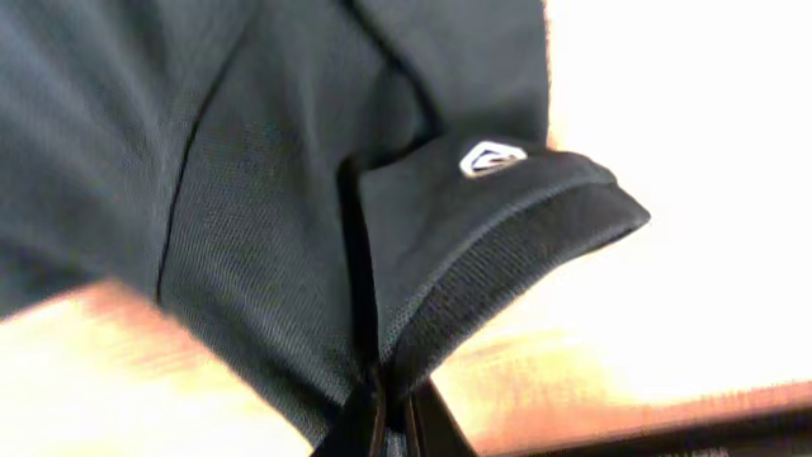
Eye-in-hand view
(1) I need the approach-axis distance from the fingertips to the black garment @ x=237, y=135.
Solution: 10.6 cm.
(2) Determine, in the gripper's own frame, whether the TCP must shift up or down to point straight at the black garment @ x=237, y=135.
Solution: Up.
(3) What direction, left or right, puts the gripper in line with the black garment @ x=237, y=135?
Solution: Left.
